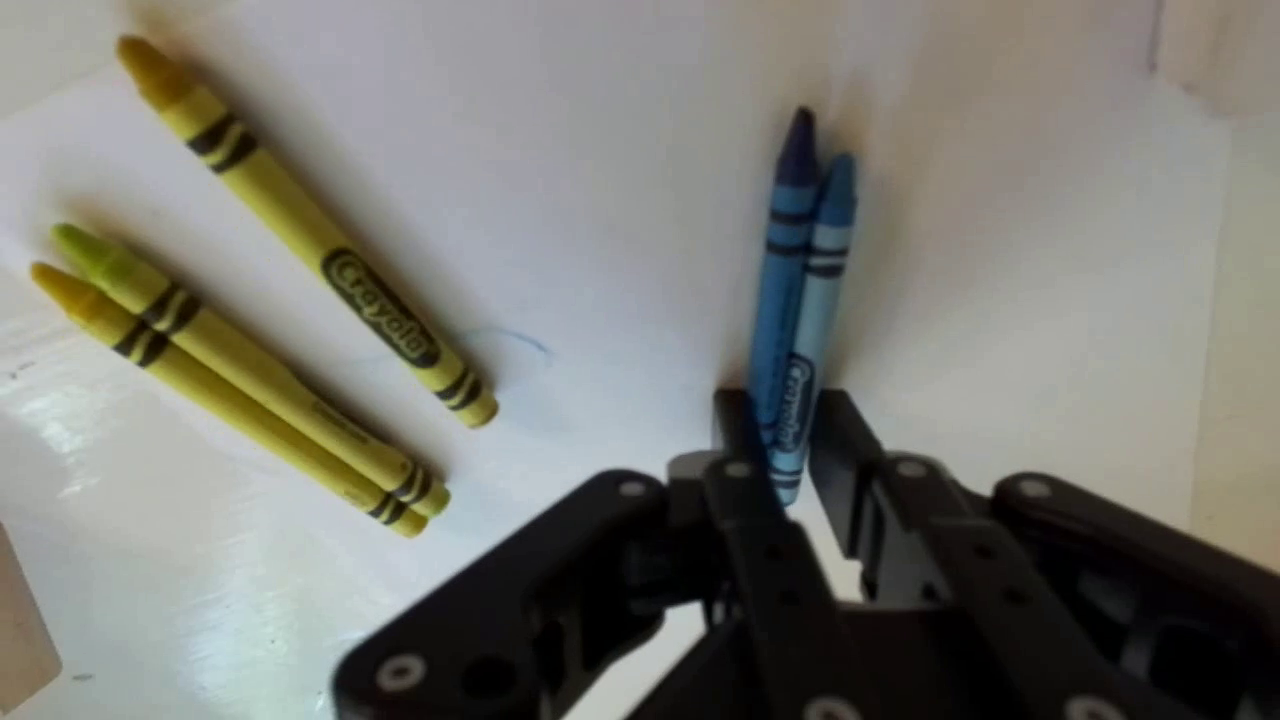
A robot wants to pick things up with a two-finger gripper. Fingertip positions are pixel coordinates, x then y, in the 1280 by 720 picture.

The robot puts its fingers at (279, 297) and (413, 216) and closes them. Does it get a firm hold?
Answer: Yes

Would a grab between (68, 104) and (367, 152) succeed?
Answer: No

